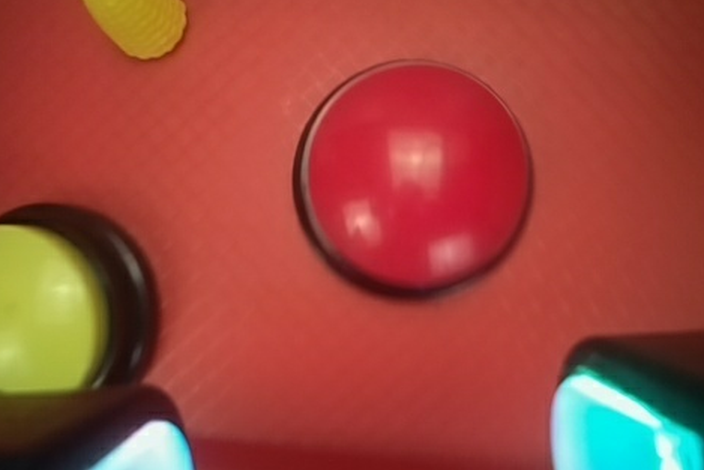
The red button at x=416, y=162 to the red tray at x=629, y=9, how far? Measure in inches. 4.8
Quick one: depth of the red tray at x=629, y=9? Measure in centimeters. 19.7
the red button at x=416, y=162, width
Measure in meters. 0.080
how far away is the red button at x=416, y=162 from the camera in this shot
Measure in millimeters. 159
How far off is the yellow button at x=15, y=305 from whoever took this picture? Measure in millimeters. 160
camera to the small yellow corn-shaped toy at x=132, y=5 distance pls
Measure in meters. 0.171
